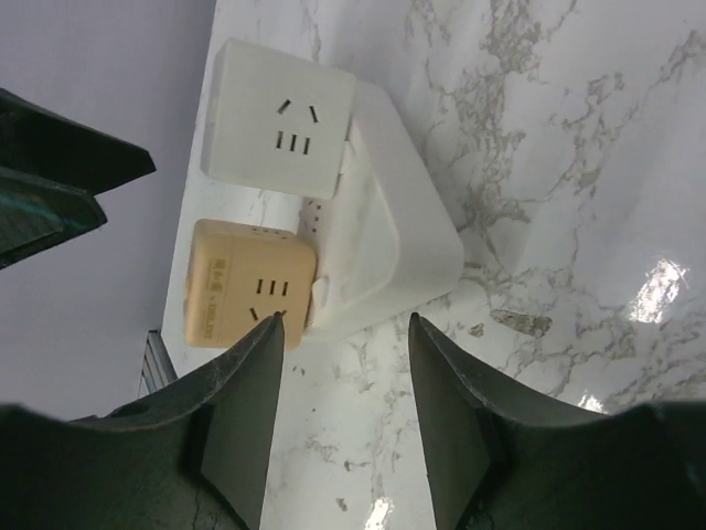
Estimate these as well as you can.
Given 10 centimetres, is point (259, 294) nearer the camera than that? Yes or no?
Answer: no
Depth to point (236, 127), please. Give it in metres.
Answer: 0.180 metres
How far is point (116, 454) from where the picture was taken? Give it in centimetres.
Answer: 4.6 centimetres
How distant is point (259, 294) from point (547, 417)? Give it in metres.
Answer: 0.160 metres
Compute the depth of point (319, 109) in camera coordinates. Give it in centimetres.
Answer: 19.0 centimetres
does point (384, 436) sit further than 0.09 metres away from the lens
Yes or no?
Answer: yes
